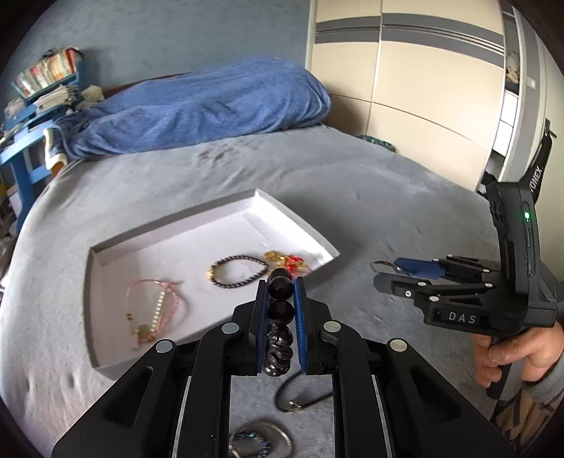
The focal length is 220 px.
Looking at point (366, 107) and the white tray at (116, 250), the one further back is point (366, 107).
The distance of the blue blanket at (197, 106) from point (342, 159) is about 64.3 cm.
Looking through the camera, the blue blanket at (197, 106) is about 76.5 cm away.
Between point (205, 290) and point (342, 159), the object deeper in the scene is point (342, 159).
The camera is separated from point (369, 220) by 37.4 cm.
